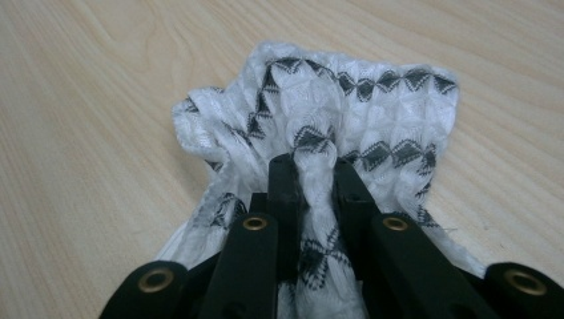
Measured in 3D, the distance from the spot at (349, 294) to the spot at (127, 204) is 3.9 inches.
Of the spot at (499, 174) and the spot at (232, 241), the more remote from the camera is the spot at (499, 174).
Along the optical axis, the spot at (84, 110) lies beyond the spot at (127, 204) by 0.9 inches.
